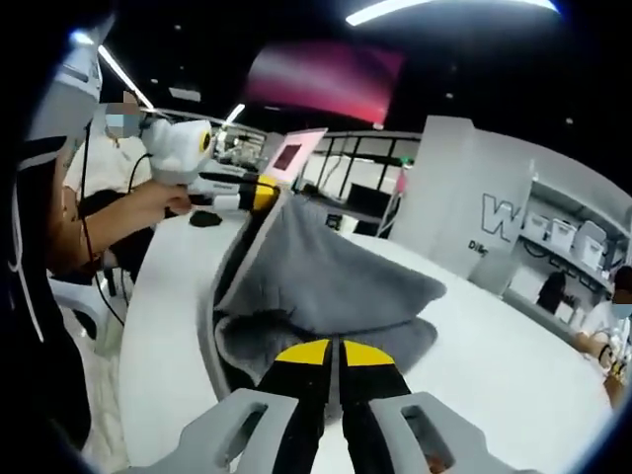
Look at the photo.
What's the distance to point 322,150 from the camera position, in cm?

About 542.4 cm.

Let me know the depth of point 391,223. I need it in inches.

About 122.4 in.

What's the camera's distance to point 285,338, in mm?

About 213 mm.

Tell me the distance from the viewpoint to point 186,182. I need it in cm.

About 18.7 cm.

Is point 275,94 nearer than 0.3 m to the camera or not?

No.

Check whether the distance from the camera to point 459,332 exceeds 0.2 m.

Yes.

